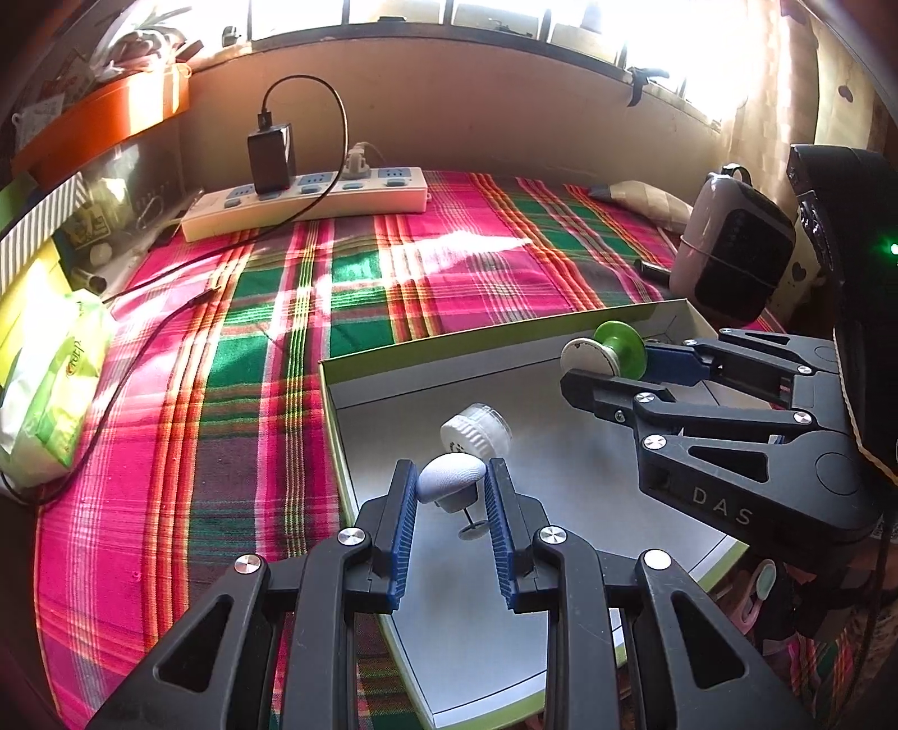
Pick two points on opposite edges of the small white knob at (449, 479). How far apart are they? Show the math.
Actual size ~ 1.8 cm
Endpoints: (420, 471), (473, 487)
Apparent size = sqrt((473 - 420)**2 + (487 - 471)**2) = 55 px
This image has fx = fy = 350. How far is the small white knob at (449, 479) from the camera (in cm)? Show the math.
Distance from the camera = focal length * actual size / apparent size = 350 * 1.8 / 55 = 11.5 cm
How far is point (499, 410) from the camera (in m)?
0.168
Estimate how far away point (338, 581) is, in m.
0.062
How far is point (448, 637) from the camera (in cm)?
10.3
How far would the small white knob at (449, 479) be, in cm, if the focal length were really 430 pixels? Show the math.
Distance from the camera = focal length * actual size / apparent size = 430 * 1.8 / 55 = 14.1 cm
